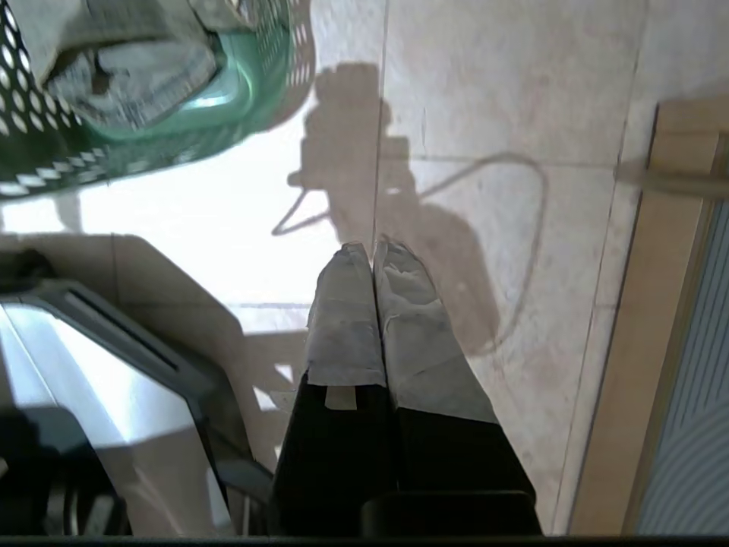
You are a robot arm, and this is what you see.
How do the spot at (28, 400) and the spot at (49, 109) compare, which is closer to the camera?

the spot at (28, 400)

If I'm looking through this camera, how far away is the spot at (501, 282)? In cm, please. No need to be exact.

approximately 72 centimetres

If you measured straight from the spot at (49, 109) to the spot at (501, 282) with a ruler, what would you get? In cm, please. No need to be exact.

approximately 59 centimetres

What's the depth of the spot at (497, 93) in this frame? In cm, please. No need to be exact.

approximately 64 centimetres

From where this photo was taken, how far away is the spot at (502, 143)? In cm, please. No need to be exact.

approximately 66 centimetres

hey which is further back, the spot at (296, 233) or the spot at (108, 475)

the spot at (296, 233)

